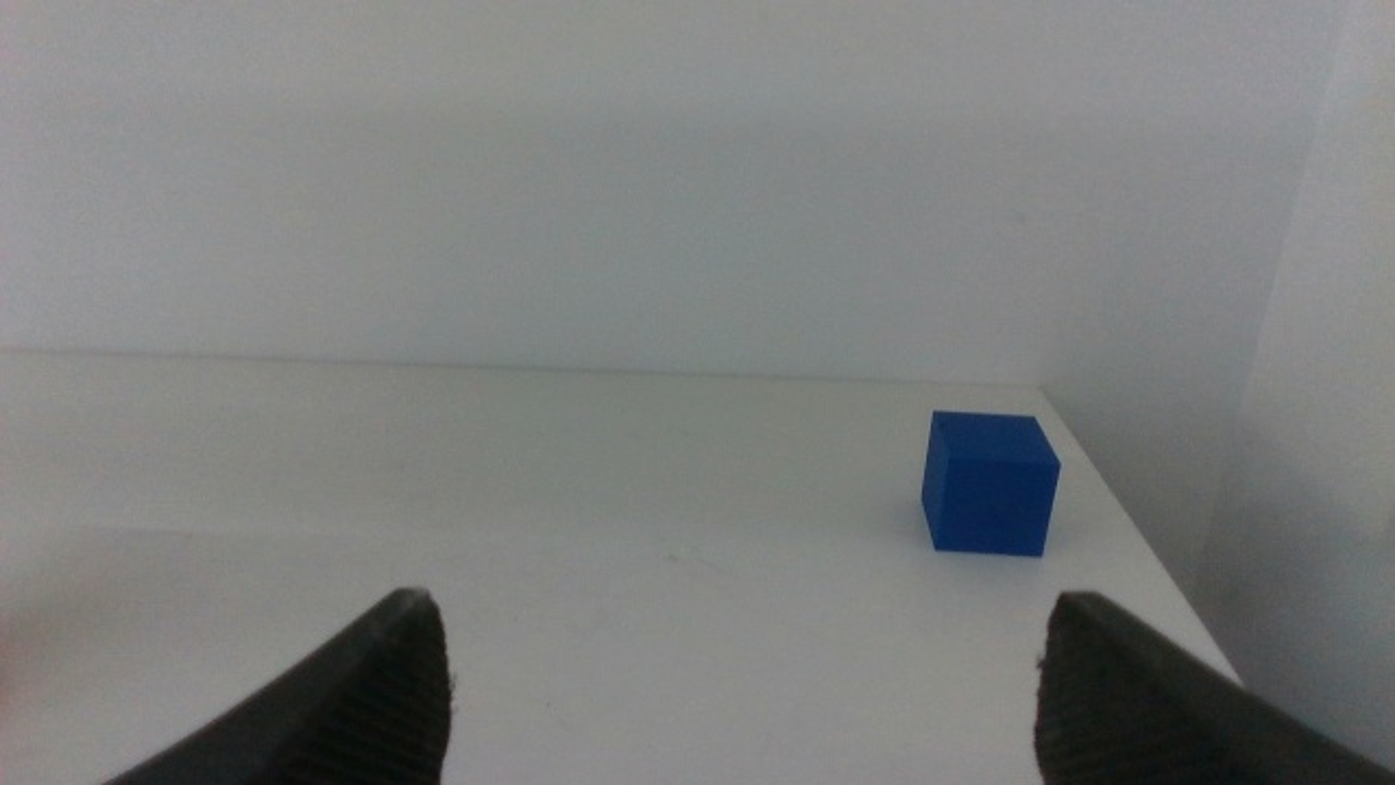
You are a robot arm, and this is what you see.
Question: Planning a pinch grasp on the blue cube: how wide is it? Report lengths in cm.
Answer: For the blue cube, the width is 6.1 centimetres.

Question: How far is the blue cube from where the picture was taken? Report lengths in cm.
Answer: The distance between the lens and the blue cube is 46.7 centimetres.

